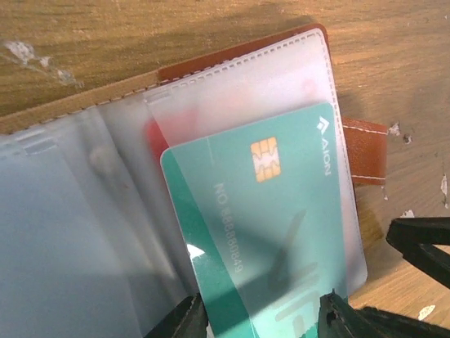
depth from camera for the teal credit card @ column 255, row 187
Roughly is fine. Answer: 3 inches
